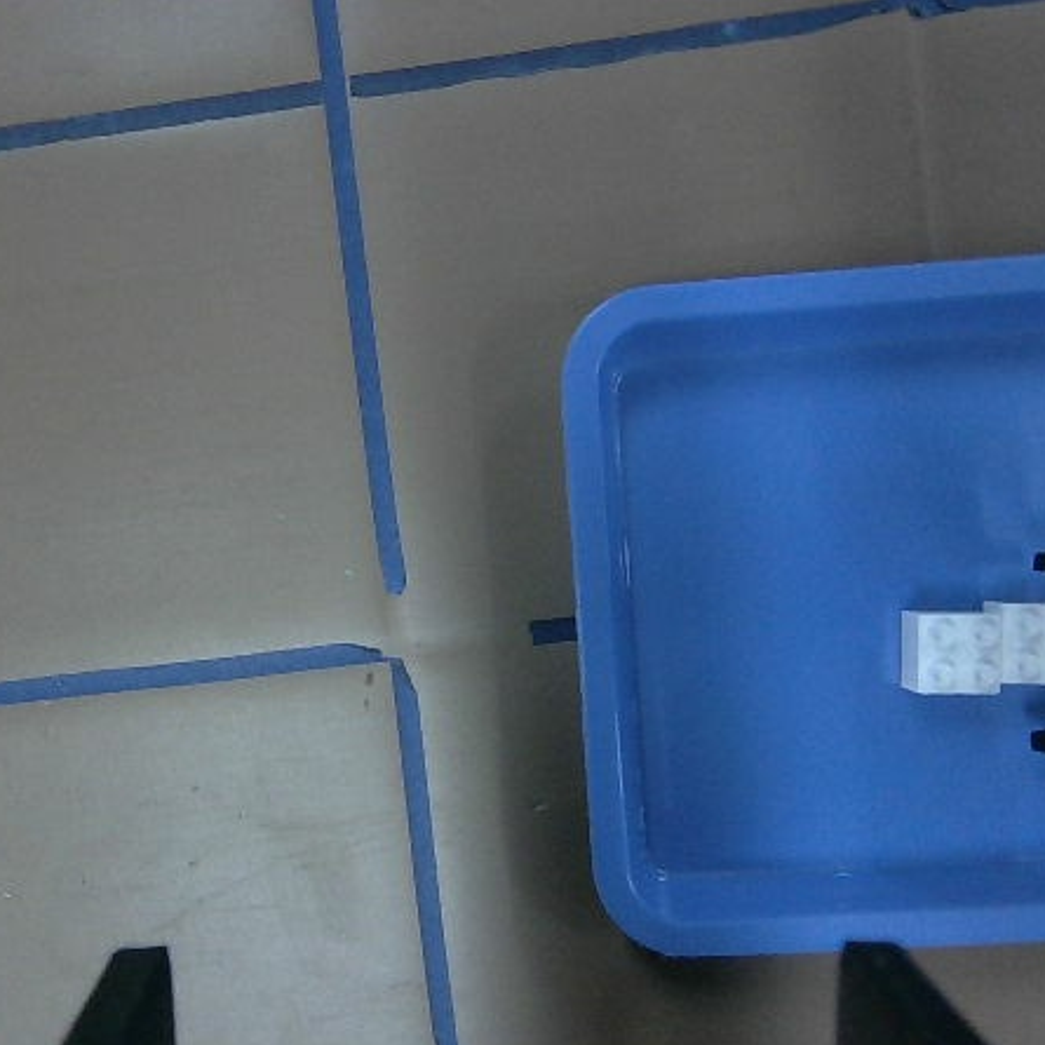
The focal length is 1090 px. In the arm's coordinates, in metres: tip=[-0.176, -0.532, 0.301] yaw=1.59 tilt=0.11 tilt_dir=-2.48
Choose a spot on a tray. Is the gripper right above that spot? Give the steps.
Tray: at (808, 456)
Where the gripper would land: (505, 687)
Offset right in the image ~ 0.128 m
Offset up in the image ~ 0.098 m
Image right, in the arm's axes = (cos(yaw), sin(yaw)) = (cos(1.59), sin(1.59)) = (-0.019, 1.000)
Image up, in the arm's axes = (-sin(yaw), cos(yaw)) = (-1.000, -0.019)
Move = offset right * image right + offset up * image up = 0.128 * (-0.019, 1.000) + 0.098 * (-1.000, -0.019) = (-0.100, 0.126) m
Target = tip + move = (-0.176, -0.532) + (-0.100, 0.126) = (-0.276, -0.406) m
Distance to move = sqrt((-0.100)**2 + 0.126**2) = 0.161 m
Lined up (within 0.02 m)? 0.161 >= 0.02, so no
